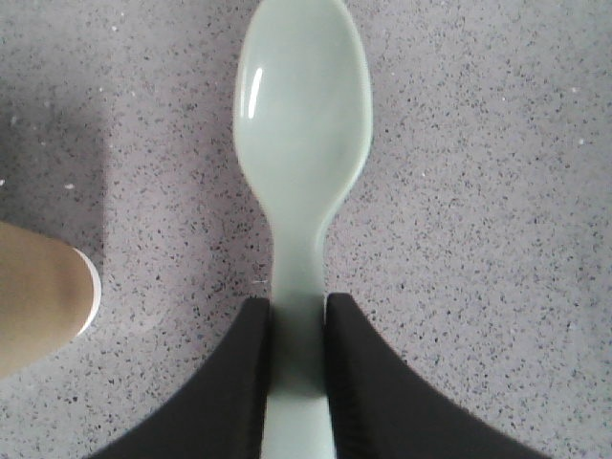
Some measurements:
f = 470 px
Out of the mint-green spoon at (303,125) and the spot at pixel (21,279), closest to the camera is the mint-green spoon at (303,125).
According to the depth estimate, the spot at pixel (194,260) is 11.1 inches from the camera.
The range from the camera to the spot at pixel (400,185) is 11.4 inches.
